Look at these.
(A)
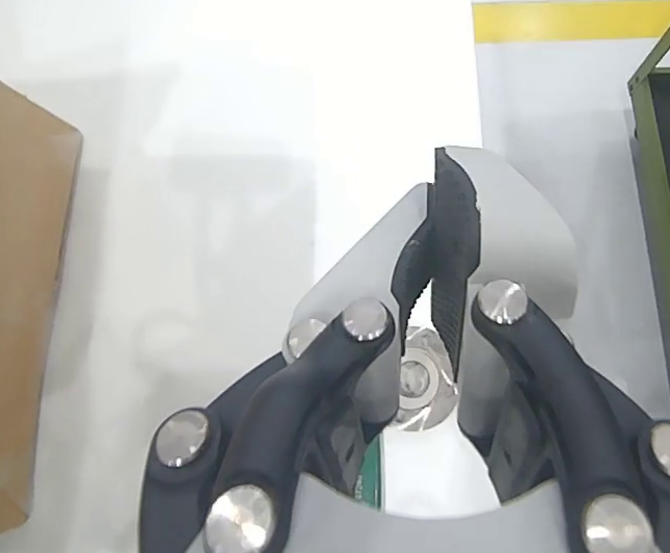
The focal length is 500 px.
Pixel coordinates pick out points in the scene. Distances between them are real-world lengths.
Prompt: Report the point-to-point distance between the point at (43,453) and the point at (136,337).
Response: 0.082 m

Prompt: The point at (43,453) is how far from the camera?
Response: 0.338 m

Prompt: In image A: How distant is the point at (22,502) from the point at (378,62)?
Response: 0.330 m

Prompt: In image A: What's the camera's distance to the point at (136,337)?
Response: 0.335 m

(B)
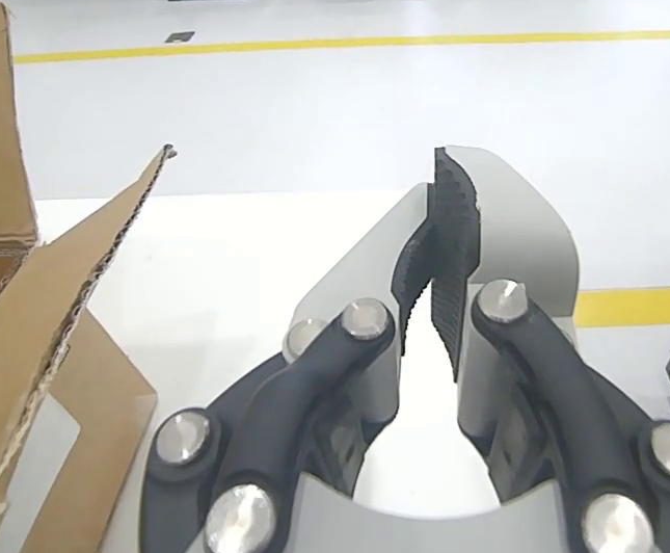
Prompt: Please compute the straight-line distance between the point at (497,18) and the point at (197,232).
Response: 2.134 m

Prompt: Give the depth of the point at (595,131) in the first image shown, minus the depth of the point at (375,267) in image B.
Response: 0.769 m

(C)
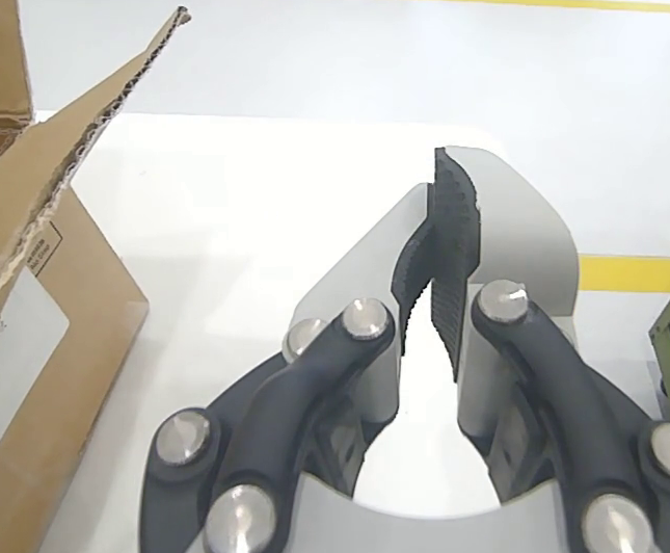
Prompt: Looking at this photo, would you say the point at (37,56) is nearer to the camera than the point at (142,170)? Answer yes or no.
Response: no

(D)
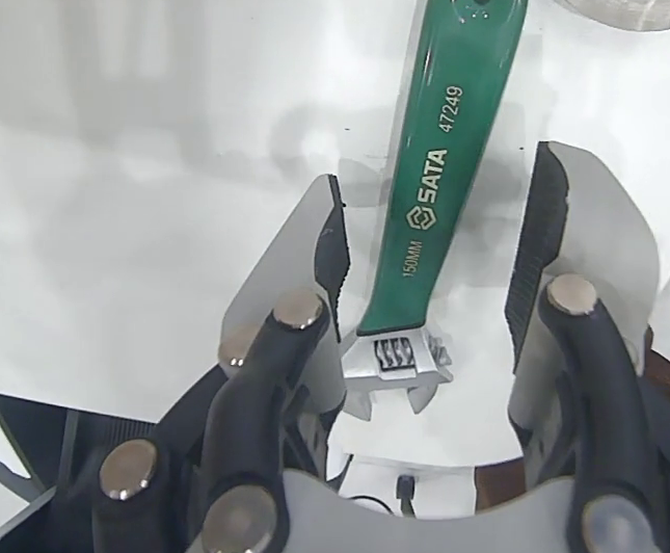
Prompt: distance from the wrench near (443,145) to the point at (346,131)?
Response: 0.027 m

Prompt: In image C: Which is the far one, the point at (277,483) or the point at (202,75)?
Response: the point at (202,75)

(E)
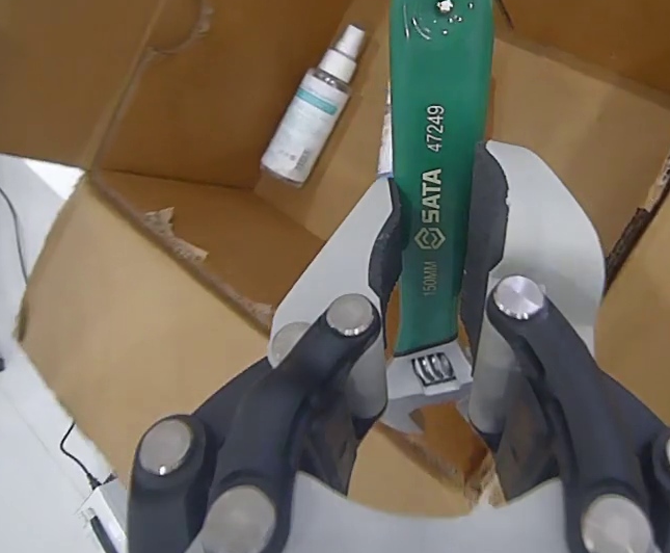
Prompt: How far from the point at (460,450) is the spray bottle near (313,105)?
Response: 0.281 m

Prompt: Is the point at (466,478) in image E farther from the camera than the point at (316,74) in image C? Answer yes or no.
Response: no

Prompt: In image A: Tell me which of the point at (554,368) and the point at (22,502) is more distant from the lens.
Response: the point at (22,502)

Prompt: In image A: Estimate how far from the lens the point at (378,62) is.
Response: 0.325 m

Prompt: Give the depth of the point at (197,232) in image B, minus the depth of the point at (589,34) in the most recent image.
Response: 0.252 m

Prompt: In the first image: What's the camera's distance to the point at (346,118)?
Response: 0.325 m

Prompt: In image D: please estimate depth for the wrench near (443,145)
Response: 0.112 m

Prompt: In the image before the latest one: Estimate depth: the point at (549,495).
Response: 0.063 m

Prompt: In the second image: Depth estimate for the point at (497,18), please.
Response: 2.103 m

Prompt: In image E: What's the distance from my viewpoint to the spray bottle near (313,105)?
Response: 0.400 m

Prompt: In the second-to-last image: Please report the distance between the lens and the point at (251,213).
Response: 0.149 m

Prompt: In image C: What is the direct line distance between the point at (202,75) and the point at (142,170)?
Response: 1.363 m

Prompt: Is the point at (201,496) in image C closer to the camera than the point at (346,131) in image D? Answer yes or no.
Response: yes

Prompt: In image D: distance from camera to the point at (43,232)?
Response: 0.170 m

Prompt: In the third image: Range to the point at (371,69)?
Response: 1.631 m

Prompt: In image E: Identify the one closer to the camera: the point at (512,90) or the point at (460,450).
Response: the point at (460,450)

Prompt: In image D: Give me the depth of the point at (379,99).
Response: 0.117 m

